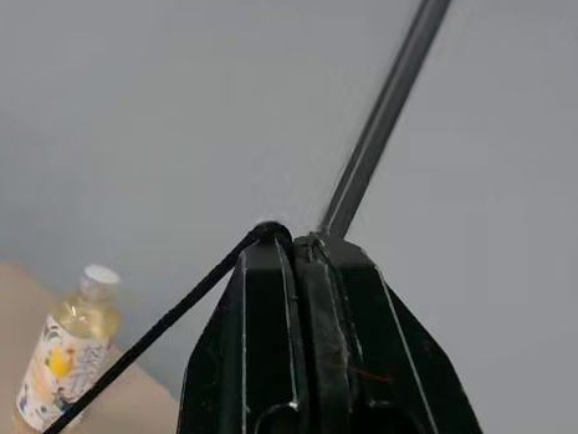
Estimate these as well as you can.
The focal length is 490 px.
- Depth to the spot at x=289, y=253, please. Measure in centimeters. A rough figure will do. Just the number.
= 8
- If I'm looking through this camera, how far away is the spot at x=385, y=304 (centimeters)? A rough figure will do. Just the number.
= 7
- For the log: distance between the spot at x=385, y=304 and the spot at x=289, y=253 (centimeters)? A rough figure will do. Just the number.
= 2
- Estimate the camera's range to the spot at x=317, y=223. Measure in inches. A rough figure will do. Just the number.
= 29
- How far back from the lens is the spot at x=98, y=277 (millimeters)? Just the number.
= 451
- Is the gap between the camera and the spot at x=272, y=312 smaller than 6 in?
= Yes.
